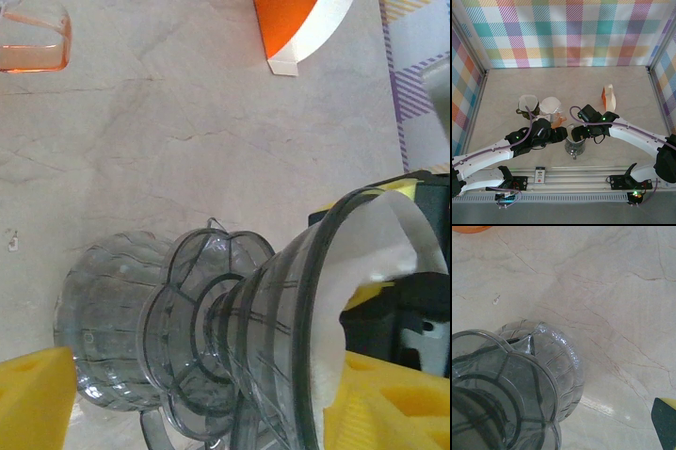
Operator: How far away is the smoke-grey dripper at 264,347 from the hand's fingertips? Measure in inches. Say it as you would aloud.
Robot: One inch
Operator: If I want the jaws centered on the orange-and-white pack at 297,24 vertically in the wrist view, how far up or down do I go? Measure in inches. Say it as you would aloud.
Robot: Up by four inches
Operator: What lateral offset separates the orange-and-white pack at 297,24 from the gripper's fingertips? Measure in inches. Say it as you would aloud.
Robot: Right by four inches
